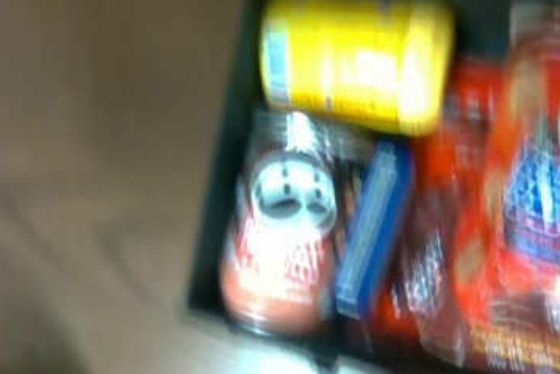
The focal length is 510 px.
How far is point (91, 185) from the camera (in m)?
0.351
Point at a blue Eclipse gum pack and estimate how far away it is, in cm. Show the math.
Position in the image: (382, 208)
Edge pixels: (347, 314), (402, 144)
Apparent size = √((402 - 347)² + (314 - 144)²) = 179 px
Real size ≈ 9.1 cm
Distance = focal length · real size / apparent size = 510 · 9.1 / 179 = 25.9 cm
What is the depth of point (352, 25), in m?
0.238
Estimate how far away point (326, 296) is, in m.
0.264
